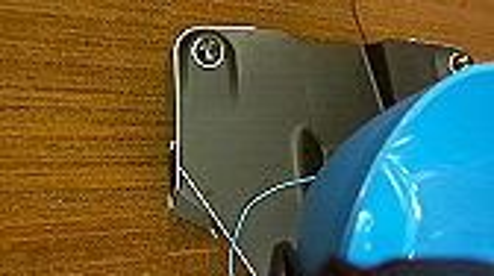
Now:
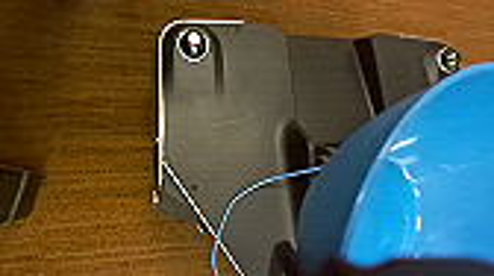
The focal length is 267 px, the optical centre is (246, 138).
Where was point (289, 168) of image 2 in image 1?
[302, 173]
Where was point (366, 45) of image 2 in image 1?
[377, 51]
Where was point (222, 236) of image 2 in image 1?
[236, 239]
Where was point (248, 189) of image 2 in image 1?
[262, 195]
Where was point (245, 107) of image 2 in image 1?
[259, 112]
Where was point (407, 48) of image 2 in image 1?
[419, 53]
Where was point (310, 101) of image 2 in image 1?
[322, 106]
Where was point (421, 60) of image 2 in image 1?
[433, 64]
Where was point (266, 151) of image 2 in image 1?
[280, 156]
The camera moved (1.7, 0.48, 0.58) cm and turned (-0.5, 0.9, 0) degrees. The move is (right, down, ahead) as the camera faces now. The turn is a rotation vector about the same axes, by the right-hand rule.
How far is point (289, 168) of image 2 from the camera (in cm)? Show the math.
Match in image 1: (302, 173)
Lens distortion: small
Corrected for the turn = (302, 173) rotated by (0.5, -0.9, 0) degrees = (298, 171)
Shift in x = 298 - 289 = 9 px, too small to triangulate
Depth: about 43.9 cm
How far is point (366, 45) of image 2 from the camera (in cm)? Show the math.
Match in image 1: (377, 51)
Lens distortion: small
Corrected for the turn = (377, 51) rotated by (0.5, -0.9, 0) degrees = (372, 49)
Shift in x = 372 - 366 = 6 px, too small to triangulate
Depth: about 57.3 cm
